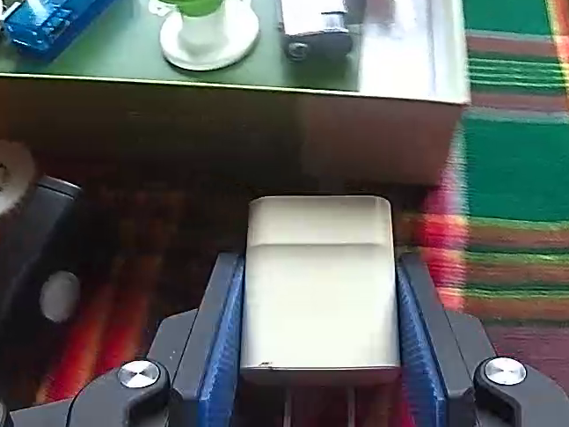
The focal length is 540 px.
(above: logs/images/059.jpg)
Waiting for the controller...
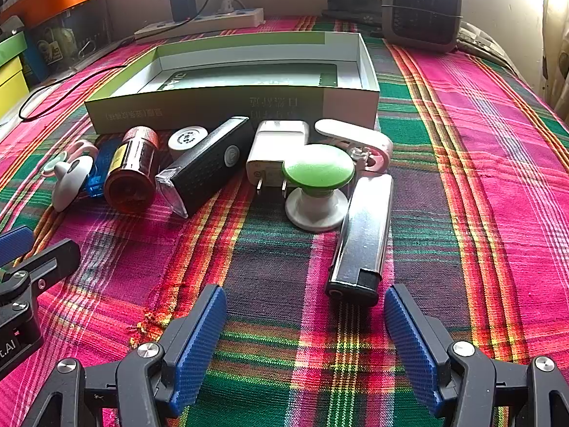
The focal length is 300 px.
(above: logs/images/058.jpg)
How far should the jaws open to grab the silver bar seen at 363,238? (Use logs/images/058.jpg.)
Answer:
2.2 cm.
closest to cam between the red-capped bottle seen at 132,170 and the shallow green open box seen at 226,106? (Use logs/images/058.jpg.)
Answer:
The red-capped bottle.
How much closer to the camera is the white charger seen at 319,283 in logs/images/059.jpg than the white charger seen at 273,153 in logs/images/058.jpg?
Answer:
5.4 cm.
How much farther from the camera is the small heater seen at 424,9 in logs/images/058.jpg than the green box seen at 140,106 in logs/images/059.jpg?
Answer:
19.4 cm.
